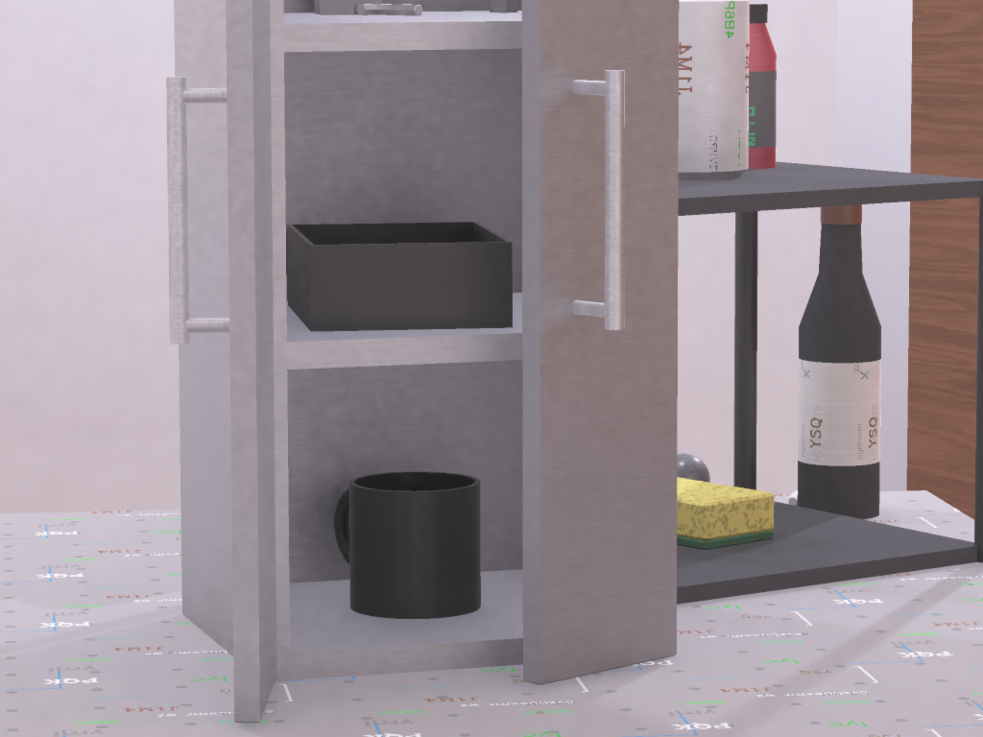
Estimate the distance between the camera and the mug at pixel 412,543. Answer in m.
About 2.16 metres.
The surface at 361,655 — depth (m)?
The camera is 2.08 metres from the surface at 361,655.
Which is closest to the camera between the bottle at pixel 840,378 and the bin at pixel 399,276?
That would be the bin.
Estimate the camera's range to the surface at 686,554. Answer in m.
Its depth is about 2.41 metres.
